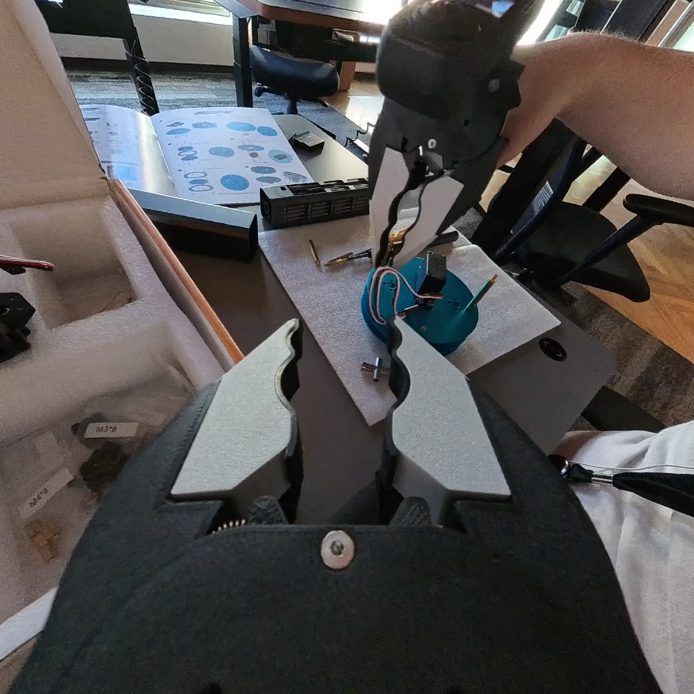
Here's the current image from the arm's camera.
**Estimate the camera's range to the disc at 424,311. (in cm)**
Its depth is about 29.0cm.

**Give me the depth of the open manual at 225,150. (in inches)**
Depth: 18.3in.

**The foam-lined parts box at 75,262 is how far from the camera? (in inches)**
Depth: 10.0in.

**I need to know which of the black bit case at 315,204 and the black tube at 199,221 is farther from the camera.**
The black bit case, it's more distant.

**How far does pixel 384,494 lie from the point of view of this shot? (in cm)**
Around 20.6cm.

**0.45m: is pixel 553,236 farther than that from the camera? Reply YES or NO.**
YES.

